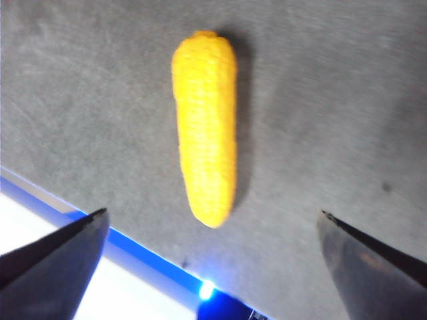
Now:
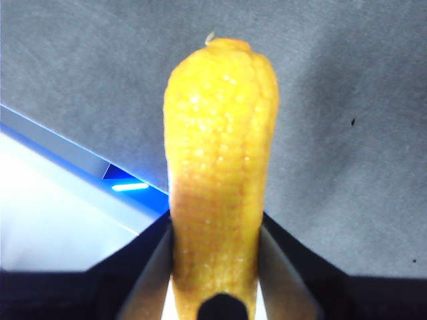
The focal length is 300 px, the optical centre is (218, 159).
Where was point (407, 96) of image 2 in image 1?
out of view
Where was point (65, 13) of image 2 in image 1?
[55, 70]
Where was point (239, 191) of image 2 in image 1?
moved
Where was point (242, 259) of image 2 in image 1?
moved
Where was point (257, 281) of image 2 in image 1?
moved
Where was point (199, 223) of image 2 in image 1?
moved
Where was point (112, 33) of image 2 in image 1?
[105, 89]
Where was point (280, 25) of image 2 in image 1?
[292, 73]
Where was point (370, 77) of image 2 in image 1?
[408, 133]
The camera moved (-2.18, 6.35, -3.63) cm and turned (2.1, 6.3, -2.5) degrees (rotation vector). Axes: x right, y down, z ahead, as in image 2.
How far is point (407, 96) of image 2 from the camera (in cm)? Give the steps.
In image 1: out of view, so can't triangulate
Estimated depth ≈ 24.8 cm
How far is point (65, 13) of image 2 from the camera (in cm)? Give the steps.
In image 1: (55, 70)
Lens distortion: small
With the camera's turn undone = (55, 70) rotated by (-2.1, -6.3, 2.5) degrees = (16, 68)
Parallax in y = 68 - 13 = 55 px
Pixels from centre = 68 - 159 = -91 px
Depth = (focal length · move down - pixels from centre · move ahead) / parallax = (300 · 6.35 - (-91) · (-3.63)) / 55 = (1905 - 330.33) / 55 = 1574.67 / 55 = 28.6 cm
